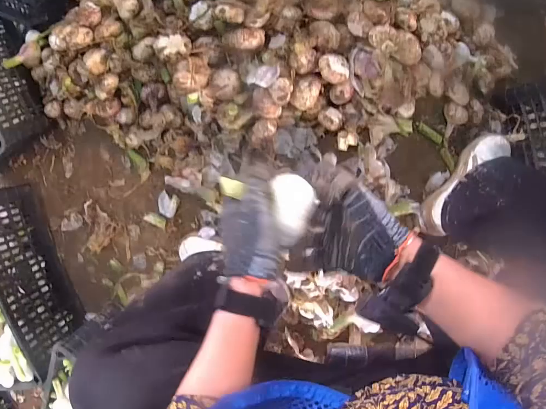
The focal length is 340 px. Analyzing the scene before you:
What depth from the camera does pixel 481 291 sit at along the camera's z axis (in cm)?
26.7

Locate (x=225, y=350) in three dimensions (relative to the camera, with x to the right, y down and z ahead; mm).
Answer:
(-44, 135, 292)

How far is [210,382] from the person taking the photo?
0.912ft

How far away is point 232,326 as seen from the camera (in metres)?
0.301

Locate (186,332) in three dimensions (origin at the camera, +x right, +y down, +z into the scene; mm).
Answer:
(-95, 140, 345)

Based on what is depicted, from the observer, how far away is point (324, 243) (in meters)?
0.383

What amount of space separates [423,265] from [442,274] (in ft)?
0.068

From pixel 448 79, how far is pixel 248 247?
50.5 cm

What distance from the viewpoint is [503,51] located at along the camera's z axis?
50.4 centimetres

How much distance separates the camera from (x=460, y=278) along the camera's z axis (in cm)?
27.7

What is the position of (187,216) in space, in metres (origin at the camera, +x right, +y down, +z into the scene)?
(-0.164, 0.021, 0.642)

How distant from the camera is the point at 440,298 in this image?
0.283 meters

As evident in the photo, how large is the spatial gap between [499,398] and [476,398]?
3.1 cm

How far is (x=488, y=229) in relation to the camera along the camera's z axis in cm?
45.7

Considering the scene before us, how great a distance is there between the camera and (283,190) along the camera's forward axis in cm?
34.1
